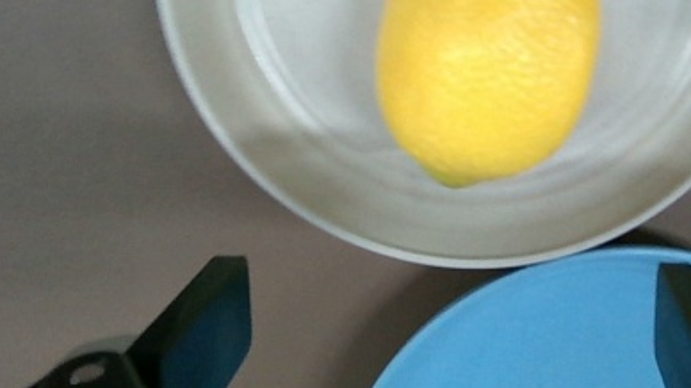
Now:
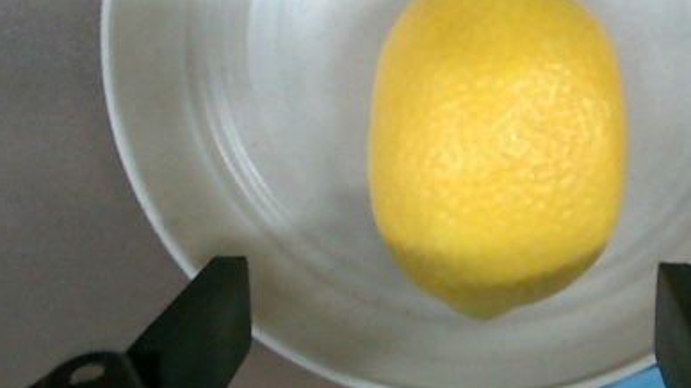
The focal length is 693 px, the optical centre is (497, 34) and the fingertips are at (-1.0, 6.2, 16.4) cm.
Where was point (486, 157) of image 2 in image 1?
[486, 49]
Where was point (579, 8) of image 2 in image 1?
out of view
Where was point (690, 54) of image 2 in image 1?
[657, 1]
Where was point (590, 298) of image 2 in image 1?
[539, 191]
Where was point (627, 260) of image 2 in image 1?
[576, 166]
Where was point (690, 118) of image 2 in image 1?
[647, 55]
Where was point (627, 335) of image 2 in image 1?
[564, 226]
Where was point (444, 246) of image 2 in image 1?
[438, 115]
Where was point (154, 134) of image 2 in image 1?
out of view
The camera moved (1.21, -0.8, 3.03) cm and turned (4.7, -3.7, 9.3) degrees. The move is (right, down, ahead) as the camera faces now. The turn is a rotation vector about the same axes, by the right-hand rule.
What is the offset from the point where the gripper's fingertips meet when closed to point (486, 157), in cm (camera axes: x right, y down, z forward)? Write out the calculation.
Match in image 1: (486, 49)
Lens distortion: small
With the camera's turn undone = (486, 49) rotated by (-4.7, 3.7, -9.3) degrees = (538, 104)
Parallax in y = 104 - 157 = -53 px
Pixels from centre = 104 - 34 = 70 px
Depth = (focal length × move down - pixels from centre × move ahead) / parallax = (693 × (-0.8) - 70 × 3.03) / (-53) = (-554.4 - 212.1) / (-53) = -766.5 / (-53) = 14.5 cm
Right of the camera = (x - centre x) × depth / focal length = (486 - 497) × 14.5 / 693 = -0.2 cm
Down from the camera = (y - centre y) × depth / focal length = (157 - 34) × 14.5 / 693 = 2.6 cm
From the fingertips = (right, down, depth) - fingertips = (-0.2, 2.6, 14.5) - (-1.0, 6.2, 16.4) = (0.8, -3.6, -1.9) cm
Would closing now pinch that exact spot? no
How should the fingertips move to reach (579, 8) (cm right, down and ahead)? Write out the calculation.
Match in image 1: out of view, so can't triangulate
Estimated depth ≈ 16.4 cm
Right of the camera = (x - centre x) × depth / focal length = (579 - 497) × 16.4 / 693 = 1.9 cm
Down from the camera = (y - centre y) × depth / focal length = (8 - 34) × 16.4 / 693 = -0.6 cm
From the fingertips = (right, down, depth) - fingertips = (1.9, -0.6, 16.4) - (-1.0, 6.2, 16.4) = (2.9, -6.8, 0.0) cm
Would closing now pinch that exact spot? no
